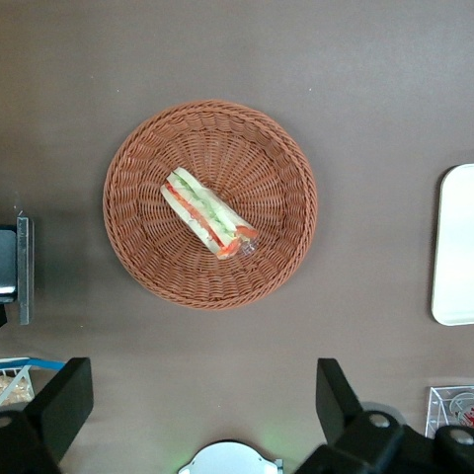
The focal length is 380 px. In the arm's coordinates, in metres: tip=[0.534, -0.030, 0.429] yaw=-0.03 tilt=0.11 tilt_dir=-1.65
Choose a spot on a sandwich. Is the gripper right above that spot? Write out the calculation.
Sandwich: pixel (208, 211)
Going straight down, the gripper lands at: (225, 212)
Gap right in the image ≈ -0.021 m
Gap up in the image ≈ 0.000 m
Image right, in the arm's axes = (cos(yaw), sin(yaw)) = (cos(-0.03), sin(-0.03)) = (1.000, -0.030)
Image up, in the arm's axes = (-sin(yaw), cos(yaw)) = (0.030, 1.000)
Move = gap right · image right + gap up · image up = -0.021 · (1.000, -0.030) + 0.000 · (0.030, 1.000) = (-0.021, 0.001) m
Target = tip + move = (0.534, -0.030) + (-0.021, 0.001) = (0.513, -0.029) m
Distance to move = √((-0.021)² + 0.001²) = 0.021 m
Lined up (within 0.02 m)? 0.021 ≥ 0.02, so no
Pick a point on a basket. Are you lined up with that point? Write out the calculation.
Basket: pixel (145, 248)
Going straight down, the gripper lands at: (225, 212)
Gap right in the image ≈ -0.123 m
Gap up in the image ≈ -0.069 m
Image right, in the arm's axes = (cos(yaw), sin(yaw)) = (cos(-0.03), sin(-0.03)) = (1.000, -0.030)
Image up, in the arm's axes = (-sin(yaw), cos(yaw)) = (0.030, 1.000)
Move = gap right · image right + gap up · image up = -0.123 · (1.000, -0.030) + (-0.069) · (0.030, 1.000) = (-0.125, -0.065) m
Target = tip + move = (0.534, -0.030) + (-0.125, -0.065) = (0.409, -0.095) m
Distance to move = √((-0.125)² + (-0.065)²) = 0.141 m
Lined up (within 0.02 m)? 0.141 ≥ 0.02, so no
